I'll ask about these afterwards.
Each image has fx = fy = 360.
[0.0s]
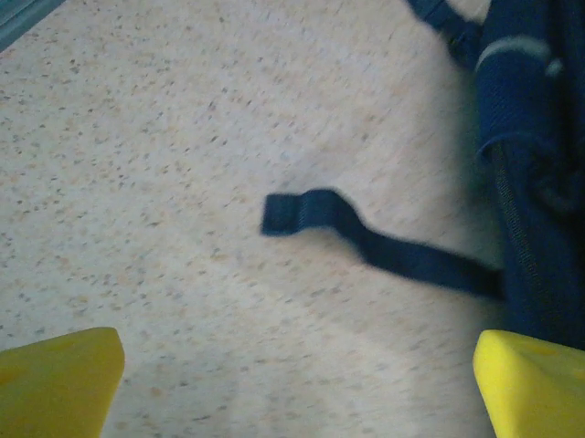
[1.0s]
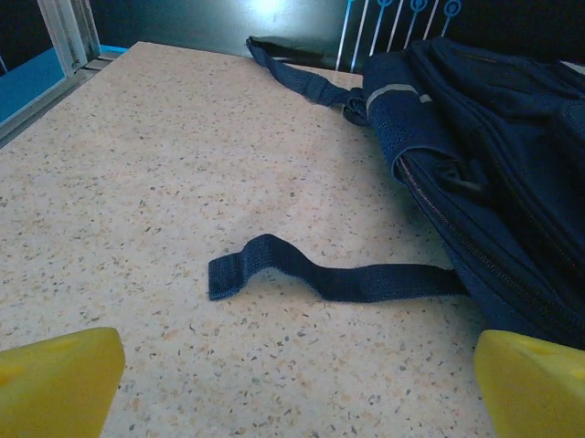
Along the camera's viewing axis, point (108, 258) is 20.4 centimeters out.
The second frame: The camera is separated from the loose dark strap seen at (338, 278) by 20.9 centimeters.
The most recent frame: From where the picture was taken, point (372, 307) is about 20.0 centimeters away.
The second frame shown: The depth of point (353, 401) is 16.2 centimeters.
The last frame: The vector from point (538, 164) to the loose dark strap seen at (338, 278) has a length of 13.0 centimeters.
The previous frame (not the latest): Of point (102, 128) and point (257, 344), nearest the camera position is point (257, 344).
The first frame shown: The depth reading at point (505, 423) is 8.1 centimeters.
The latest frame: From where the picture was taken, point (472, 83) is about 26.8 centimeters away.
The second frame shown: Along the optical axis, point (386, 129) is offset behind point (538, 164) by 5.6 centimeters.
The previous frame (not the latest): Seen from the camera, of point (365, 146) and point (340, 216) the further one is point (365, 146).
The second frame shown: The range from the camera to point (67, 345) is 7.9 centimeters.
